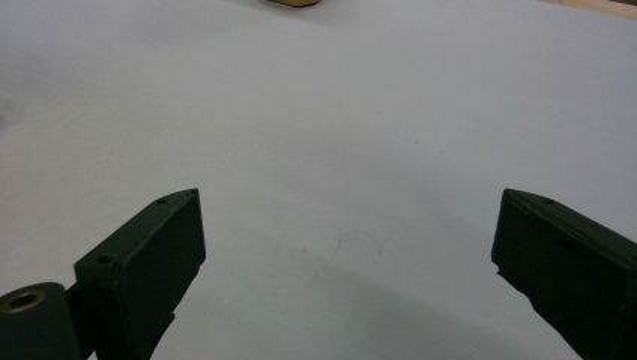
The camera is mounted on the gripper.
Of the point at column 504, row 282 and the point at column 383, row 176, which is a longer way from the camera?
I'd go with the point at column 383, row 176.
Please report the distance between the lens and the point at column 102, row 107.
The depth is 0.200 metres.
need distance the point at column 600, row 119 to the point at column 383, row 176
It comes to 0.153 metres.
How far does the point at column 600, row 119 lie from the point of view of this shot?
Looks like 0.207 metres.
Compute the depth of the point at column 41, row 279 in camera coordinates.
0.134 metres from the camera.
